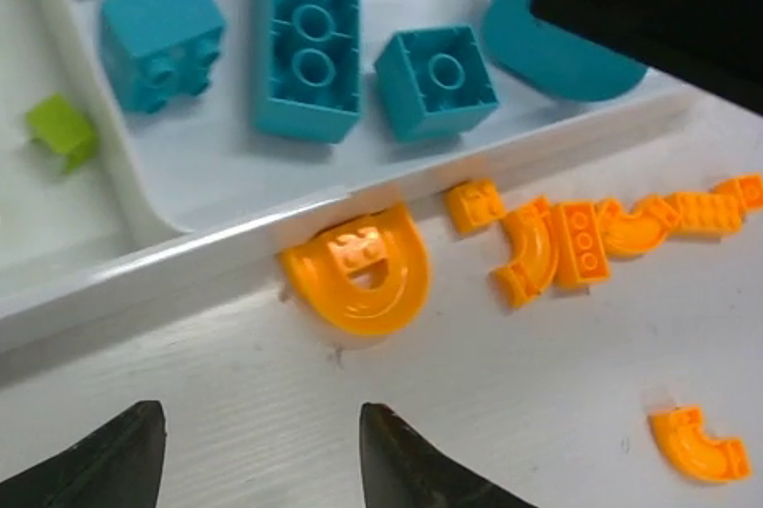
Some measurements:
If the orange arch lego at [363, 272] tows the small lime brick at [57, 123] behind it, which way is the pair heading in the image, right or left?
Answer:
Right
If this photo is mirrored horizontally, which side of the small lime brick at [57, 123] will the orange arch lego at [363, 272] be on, left or right?
Answer:
Left
Scanning this photo from bottom to top, which do you reach first, the orange arch lego at [363, 272] or the small lime brick at [57, 123]?
Answer:
The orange arch lego
